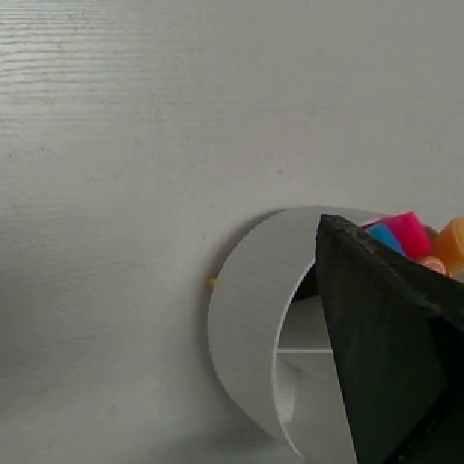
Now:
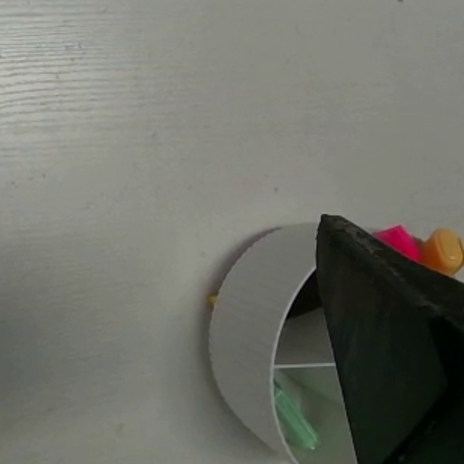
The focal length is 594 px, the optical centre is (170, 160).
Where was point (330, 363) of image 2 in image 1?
[330, 353]
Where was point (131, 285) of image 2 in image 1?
[130, 265]
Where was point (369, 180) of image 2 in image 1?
[374, 164]
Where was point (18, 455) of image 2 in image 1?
[10, 435]
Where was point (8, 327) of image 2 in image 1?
[2, 305]
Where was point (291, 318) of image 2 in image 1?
[293, 303]
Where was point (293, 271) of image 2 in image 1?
[297, 255]
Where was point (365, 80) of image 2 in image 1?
[374, 62]
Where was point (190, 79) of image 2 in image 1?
[196, 53]
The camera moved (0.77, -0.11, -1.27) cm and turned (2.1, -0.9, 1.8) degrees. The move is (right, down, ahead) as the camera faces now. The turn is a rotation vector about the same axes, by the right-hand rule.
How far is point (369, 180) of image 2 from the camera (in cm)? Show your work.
In image 1: (374, 164)
Lens distortion: small
Corrected for the turn = (374, 164) rotated by (-2.1, 0.9, -1.8) degrees = (385, 179)
Parallax in x = 385 - 369 = 16 px
Pixels from centre = 385 - 170 = 215 px
Depth = (focal length * move right - pixels from centre * move ahead) / parallax = (594 * 0.77 - 215 * (-1.27)) / 16 = (457.38 - (-273.05)) / 16 = 730.43 / 16 = 45.7 cm
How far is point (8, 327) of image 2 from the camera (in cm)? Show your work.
In image 1: (2, 305)
Lens distortion: small
Corrected for the turn = (2, 305) rotated by (-2.1, 0.9, -1.8) degrees = (15, 333)
Parallax in x = 15 - 8 = 7 px, too small to triangulate
Estimated depth ≈ 34.3 cm
